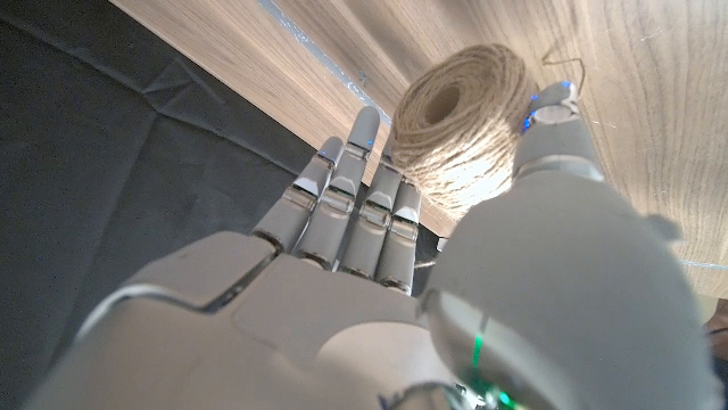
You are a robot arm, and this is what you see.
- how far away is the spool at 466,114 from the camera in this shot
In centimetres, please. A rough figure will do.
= 10
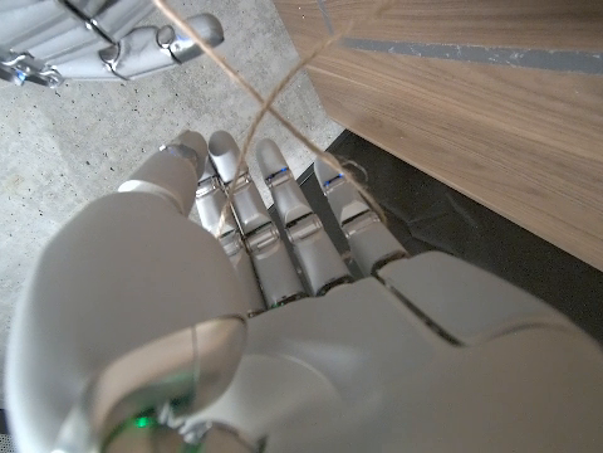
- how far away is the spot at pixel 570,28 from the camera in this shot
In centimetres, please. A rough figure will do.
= 26
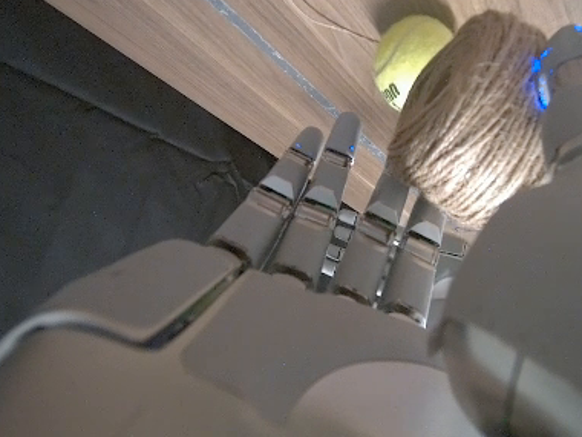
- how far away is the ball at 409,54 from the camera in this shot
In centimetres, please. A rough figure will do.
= 23
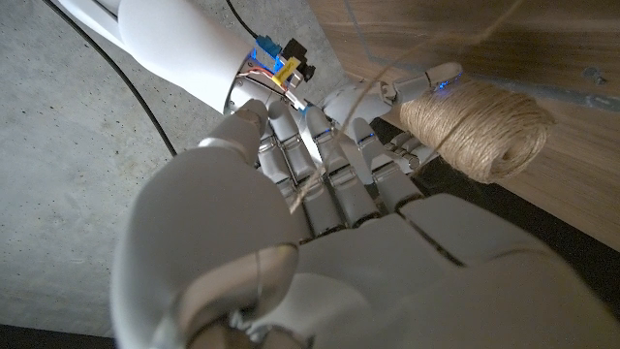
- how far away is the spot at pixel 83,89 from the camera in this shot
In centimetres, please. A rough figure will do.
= 57
